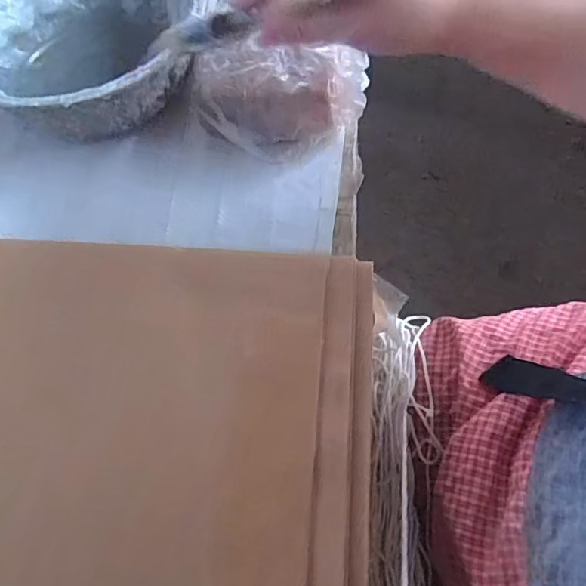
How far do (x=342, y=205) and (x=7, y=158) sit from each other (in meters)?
0.297

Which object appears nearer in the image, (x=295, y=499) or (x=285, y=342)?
(x=295, y=499)

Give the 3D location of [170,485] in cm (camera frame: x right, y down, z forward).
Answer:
(-7.5, 11.9, 31.7)

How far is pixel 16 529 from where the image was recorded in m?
0.303

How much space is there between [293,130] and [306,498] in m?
0.278

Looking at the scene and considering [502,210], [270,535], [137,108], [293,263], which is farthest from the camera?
[502,210]

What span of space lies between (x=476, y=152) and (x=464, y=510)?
3.481 feet

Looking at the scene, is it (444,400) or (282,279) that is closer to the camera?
(282,279)

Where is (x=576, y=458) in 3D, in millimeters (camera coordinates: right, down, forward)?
(159, 93, 284)

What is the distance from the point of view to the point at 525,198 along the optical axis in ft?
3.931

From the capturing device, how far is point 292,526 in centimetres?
30.1

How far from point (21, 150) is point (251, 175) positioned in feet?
0.679

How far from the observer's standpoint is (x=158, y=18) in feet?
1.631

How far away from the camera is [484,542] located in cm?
33.0

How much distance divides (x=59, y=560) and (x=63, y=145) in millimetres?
324

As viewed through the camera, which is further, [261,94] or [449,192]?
[449,192]

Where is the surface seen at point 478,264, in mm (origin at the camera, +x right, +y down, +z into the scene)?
(445, -69, 1209)

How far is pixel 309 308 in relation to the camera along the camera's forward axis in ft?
1.168

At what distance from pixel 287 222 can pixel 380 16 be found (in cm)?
16.4

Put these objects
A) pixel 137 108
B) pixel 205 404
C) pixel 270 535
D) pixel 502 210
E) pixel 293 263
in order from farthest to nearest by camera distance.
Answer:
1. pixel 502 210
2. pixel 137 108
3. pixel 293 263
4. pixel 205 404
5. pixel 270 535

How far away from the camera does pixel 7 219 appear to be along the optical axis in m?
0.430

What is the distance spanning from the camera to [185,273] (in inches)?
14.50

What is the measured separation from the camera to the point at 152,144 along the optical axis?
0.431 metres
